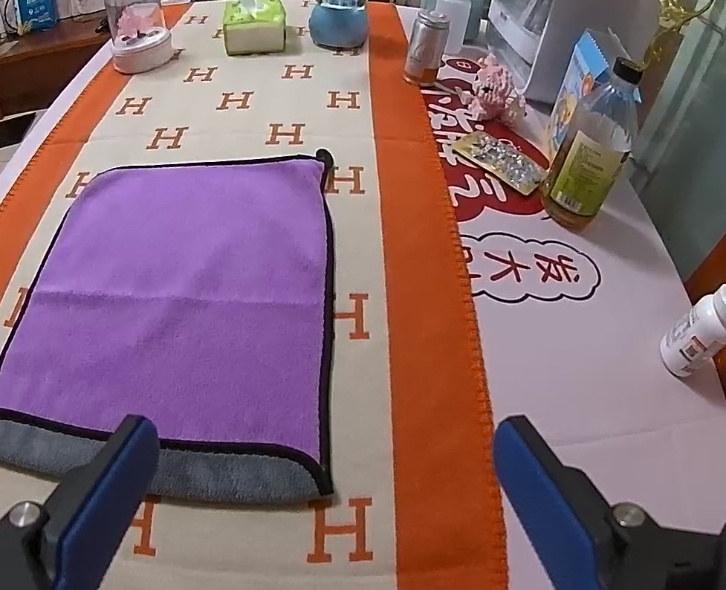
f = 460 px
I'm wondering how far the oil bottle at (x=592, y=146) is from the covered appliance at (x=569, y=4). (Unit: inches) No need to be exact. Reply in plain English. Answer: The segment joining the covered appliance at (x=569, y=4) and the oil bottle at (x=592, y=146) has a length of 11 inches.
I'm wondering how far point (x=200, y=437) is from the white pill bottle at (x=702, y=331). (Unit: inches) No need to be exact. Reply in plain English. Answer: The segment joining the white pill bottle at (x=702, y=331) and point (x=200, y=437) has a length of 17 inches.
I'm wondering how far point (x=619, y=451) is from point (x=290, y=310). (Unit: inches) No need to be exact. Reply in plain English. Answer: The segment joining point (x=290, y=310) and point (x=619, y=451) has a length of 12 inches.
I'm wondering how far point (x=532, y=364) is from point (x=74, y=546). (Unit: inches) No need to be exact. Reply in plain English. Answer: The segment joining point (x=74, y=546) and point (x=532, y=364) has a length of 15 inches.
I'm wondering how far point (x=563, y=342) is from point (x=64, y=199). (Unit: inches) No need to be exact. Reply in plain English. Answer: The segment joining point (x=64, y=199) and point (x=563, y=342) has a length of 22 inches.
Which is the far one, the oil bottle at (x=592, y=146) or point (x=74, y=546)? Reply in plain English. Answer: Checking the oil bottle at (x=592, y=146) against point (x=74, y=546), the farther from the camera turns out to be the oil bottle at (x=592, y=146).
